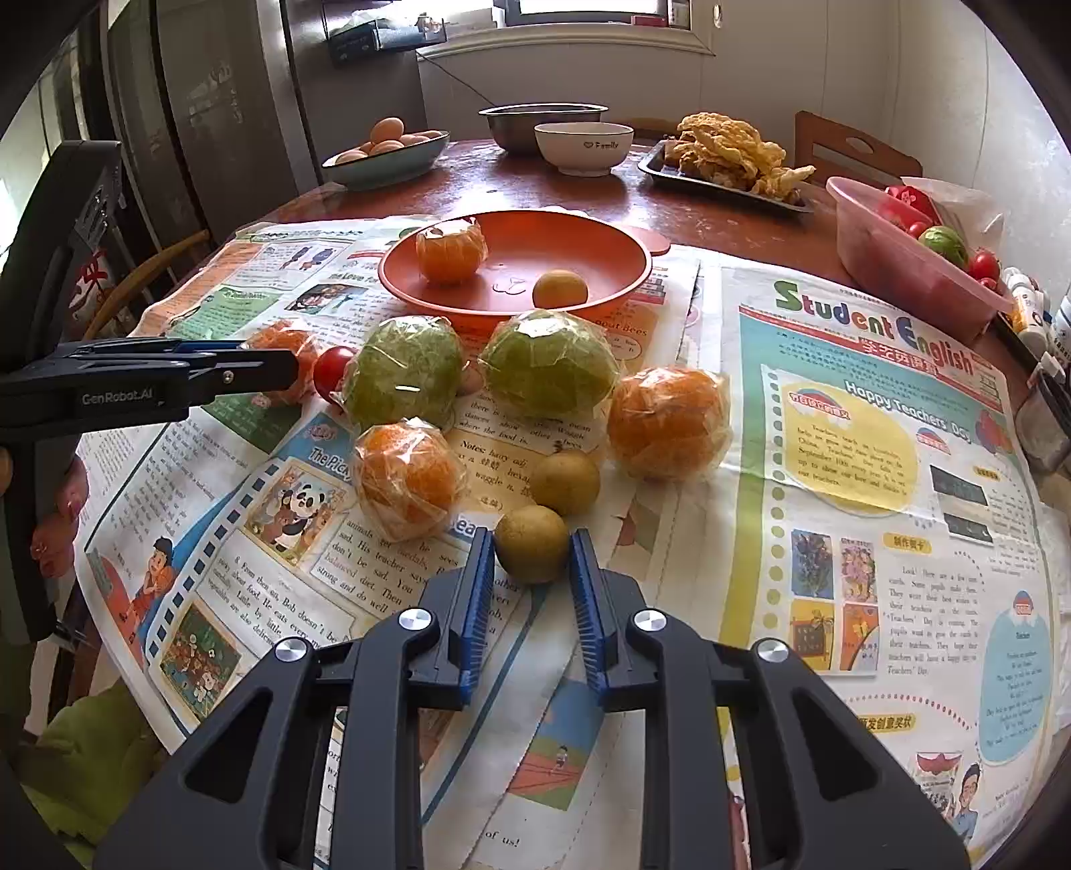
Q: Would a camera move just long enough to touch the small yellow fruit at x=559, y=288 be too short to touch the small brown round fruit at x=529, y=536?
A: no
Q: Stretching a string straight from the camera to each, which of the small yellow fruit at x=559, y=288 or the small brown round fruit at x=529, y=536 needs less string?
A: the small brown round fruit
